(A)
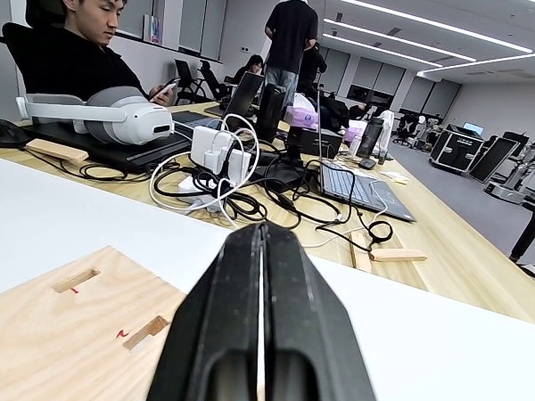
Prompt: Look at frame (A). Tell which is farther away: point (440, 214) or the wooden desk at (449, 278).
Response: point (440, 214)

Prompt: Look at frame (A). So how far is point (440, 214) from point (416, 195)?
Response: approx. 142 millimetres

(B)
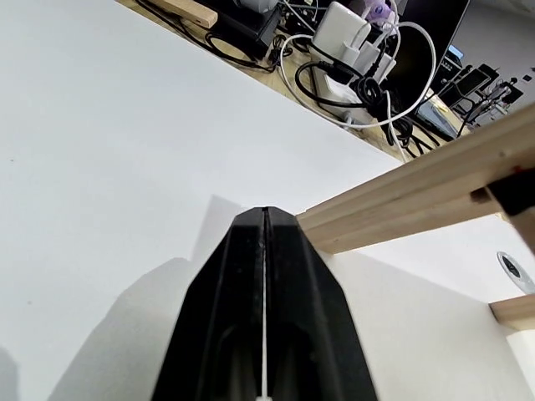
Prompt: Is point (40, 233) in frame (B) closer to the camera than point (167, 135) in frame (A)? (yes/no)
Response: yes

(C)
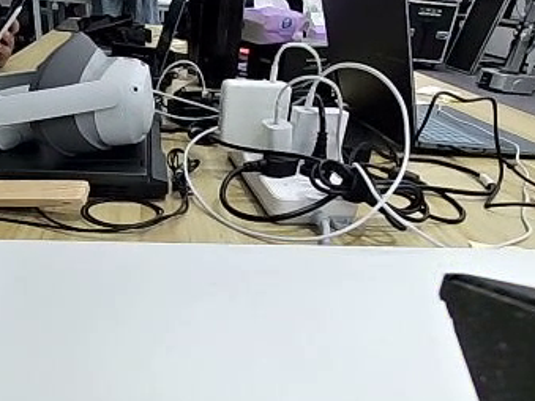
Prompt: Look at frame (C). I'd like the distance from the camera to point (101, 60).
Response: approx. 475 millimetres

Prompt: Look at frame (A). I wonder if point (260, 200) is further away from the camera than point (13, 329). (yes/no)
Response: yes

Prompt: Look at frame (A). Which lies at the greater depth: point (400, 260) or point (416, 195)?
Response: point (416, 195)

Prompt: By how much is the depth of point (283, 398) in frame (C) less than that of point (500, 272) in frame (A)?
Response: 327 millimetres

